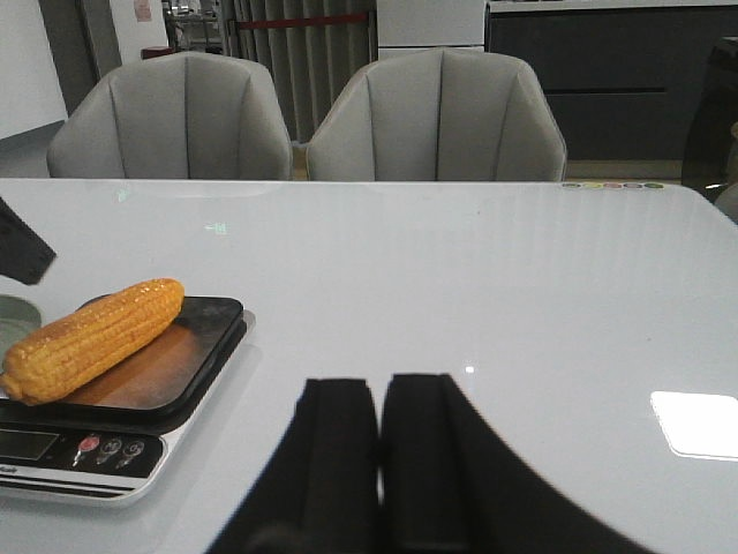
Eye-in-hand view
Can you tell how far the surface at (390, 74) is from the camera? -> It's 114.0 centimetres away.
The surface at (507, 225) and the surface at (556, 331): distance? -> ~24.3 centimetres
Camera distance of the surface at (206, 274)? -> Its depth is about 61.2 centimetres.
